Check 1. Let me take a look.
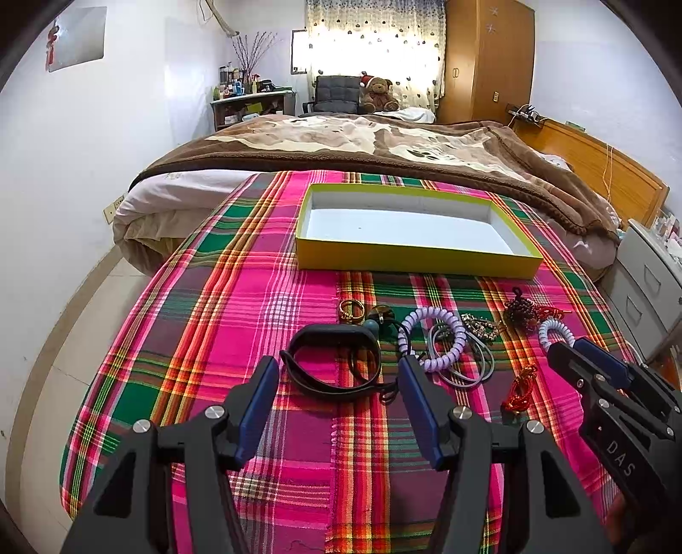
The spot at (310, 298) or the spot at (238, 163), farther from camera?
the spot at (238, 163)
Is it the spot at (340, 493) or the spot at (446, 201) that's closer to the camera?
the spot at (340, 493)
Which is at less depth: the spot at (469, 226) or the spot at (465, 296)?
the spot at (465, 296)
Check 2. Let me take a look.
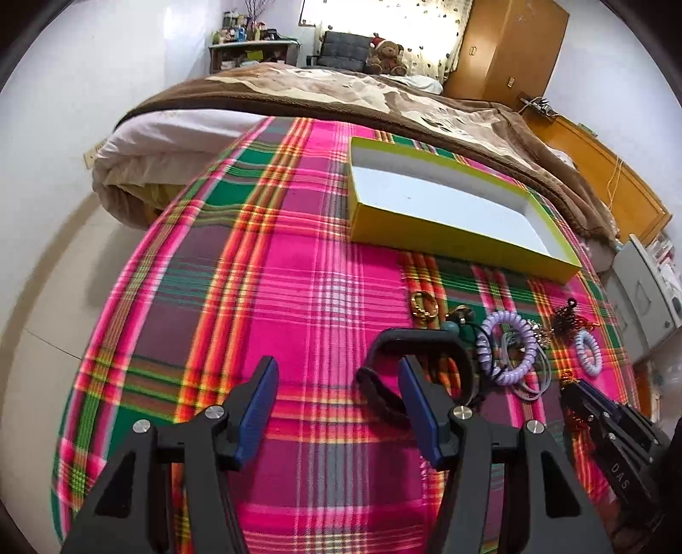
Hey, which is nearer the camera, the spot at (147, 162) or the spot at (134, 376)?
the spot at (134, 376)
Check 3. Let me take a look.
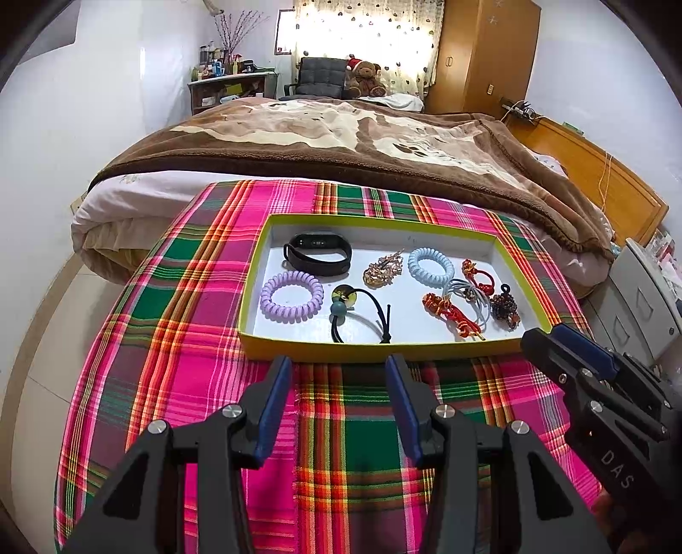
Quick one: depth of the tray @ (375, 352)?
around 17.4 cm
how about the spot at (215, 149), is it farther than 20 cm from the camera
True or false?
true
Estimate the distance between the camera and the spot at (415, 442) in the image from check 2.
around 11.5 cm
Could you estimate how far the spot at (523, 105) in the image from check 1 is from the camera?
around 126.3 cm
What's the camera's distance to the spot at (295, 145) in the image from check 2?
around 28.6 cm
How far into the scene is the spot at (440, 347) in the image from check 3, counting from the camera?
around 17.6 cm
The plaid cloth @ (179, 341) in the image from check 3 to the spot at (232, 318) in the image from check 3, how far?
around 5.0 cm
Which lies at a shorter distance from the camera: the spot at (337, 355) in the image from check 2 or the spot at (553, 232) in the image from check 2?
the spot at (337, 355) in the image from check 2
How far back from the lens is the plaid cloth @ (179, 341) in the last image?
around 18.2 cm
